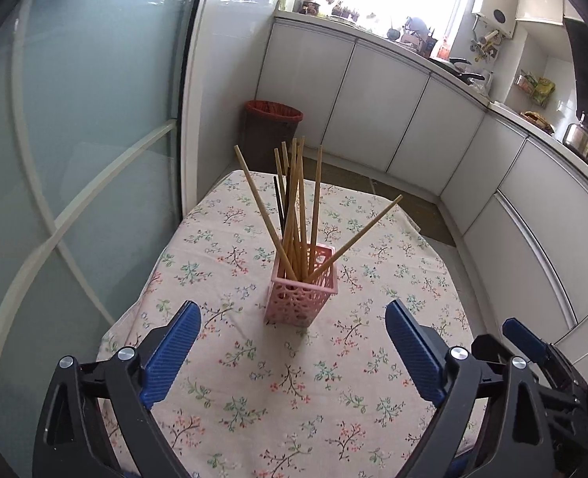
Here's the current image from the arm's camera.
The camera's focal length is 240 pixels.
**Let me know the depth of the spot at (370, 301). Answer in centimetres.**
40.5 cm

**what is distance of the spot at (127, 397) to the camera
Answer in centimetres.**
4.7 cm

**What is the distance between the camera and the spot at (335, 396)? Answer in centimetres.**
27.2 cm

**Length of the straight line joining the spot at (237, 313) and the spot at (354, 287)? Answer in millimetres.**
209 mm

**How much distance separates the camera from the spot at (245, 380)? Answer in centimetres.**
26.3 cm

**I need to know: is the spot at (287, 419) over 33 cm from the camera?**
no

